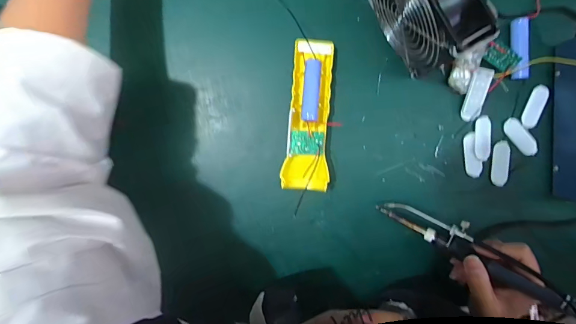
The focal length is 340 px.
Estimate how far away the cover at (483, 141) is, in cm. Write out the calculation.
Edges: (483, 115), (483, 161)
Real size ≈ 5.5 cm
Size in pixels = 161 - 115 = 46 px
Distance = focal length * real size / size in pixels = 340 * 5.5 / 46 = 40.7 cm
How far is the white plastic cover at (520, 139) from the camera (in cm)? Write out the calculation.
Edges: (505, 121), (535, 154)
Real size ≈ 5.3 cm
Size in pixels = sqrt((535 - 505)^2 + (154 - 121)^2) = 45 px
Distance = focal length * real size / size in pixels = 340 * 5.3 / 45 = 40.0 cm
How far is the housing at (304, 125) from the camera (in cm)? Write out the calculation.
Edges: (309, 39), (305, 190)
Real size ≈ 16.8 cm
Size in pixels = sqrt((309 - 305)^2 + (190 - 39)^2) = 151 px
Distance = focal length * real size / size in pixels = 340 * 16.8 / 151 = 37.8 cm
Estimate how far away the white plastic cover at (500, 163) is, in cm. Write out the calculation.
Edges: (502, 140), (498, 186)
Real size ≈ 5.5 cm
Size in pixels = sqrt((502 - 498)^2 + (186 - 140)^2) = 46 px
Distance = focal length * real size / size in pixels = 340 * 5.5 / 46 = 40.7 cm
